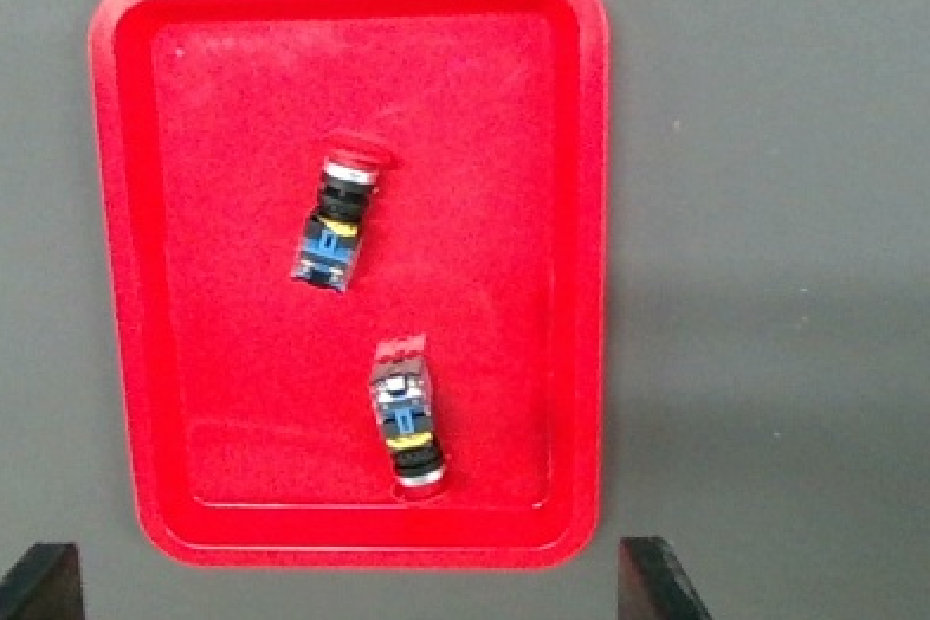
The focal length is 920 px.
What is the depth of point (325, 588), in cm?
56.9
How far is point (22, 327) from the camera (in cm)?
54.1
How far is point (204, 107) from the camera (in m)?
0.504
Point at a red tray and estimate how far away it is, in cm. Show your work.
Location: (460, 67)
Edges: (112, 265), (604, 265)
Size in pixels = 604 - 112 = 492 px
Physical size: about 26.9 cm
Depth = focal length * physical size / size in pixels = 920 * 26.9 / 492 = 50.3 cm
